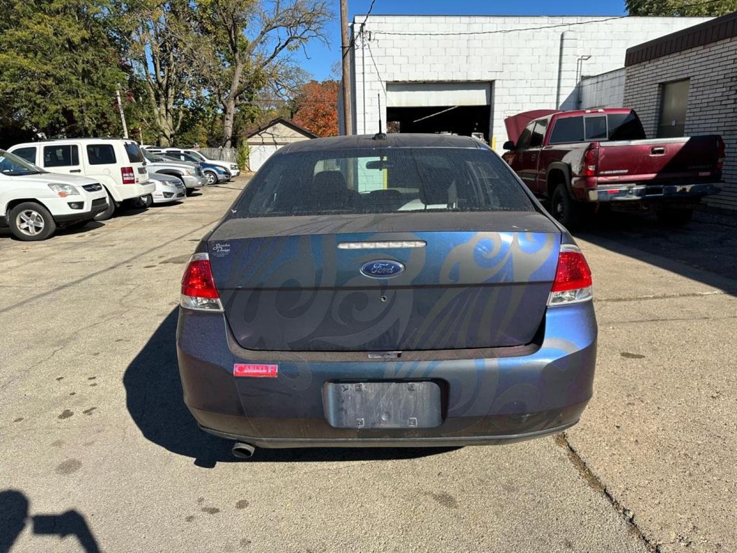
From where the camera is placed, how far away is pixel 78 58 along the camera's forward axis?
2619cm

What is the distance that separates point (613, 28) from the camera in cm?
1623

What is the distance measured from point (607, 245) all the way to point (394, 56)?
427 inches

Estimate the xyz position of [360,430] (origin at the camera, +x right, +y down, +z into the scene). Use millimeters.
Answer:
(-33, 647, 2096)

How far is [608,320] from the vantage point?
4.50 meters

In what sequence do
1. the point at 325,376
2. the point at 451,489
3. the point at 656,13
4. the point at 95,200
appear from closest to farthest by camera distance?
the point at 325,376, the point at 451,489, the point at 95,200, the point at 656,13

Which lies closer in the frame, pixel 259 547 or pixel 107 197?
pixel 259 547

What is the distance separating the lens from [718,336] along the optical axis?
4062mm

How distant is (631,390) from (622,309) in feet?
5.69

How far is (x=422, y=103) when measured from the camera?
54.5ft

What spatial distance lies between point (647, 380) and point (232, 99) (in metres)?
36.1

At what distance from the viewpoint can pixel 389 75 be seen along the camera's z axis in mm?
15992

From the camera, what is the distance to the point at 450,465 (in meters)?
2.60

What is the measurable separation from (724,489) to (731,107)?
10090 millimetres

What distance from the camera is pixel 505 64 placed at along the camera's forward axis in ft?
53.0

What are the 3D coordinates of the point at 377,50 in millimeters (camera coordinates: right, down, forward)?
(299, -7128, 15719)

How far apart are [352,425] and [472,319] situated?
0.67 m

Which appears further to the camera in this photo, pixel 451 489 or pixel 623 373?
pixel 623 373

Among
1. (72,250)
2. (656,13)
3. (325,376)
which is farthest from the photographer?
(656,13)

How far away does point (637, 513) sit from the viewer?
7.21 ft

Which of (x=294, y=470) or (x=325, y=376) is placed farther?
(x=294, y=470)

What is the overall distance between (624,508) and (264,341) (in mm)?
1770

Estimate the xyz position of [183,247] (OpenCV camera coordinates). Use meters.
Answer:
(-3.19, -0.51, 8.60)
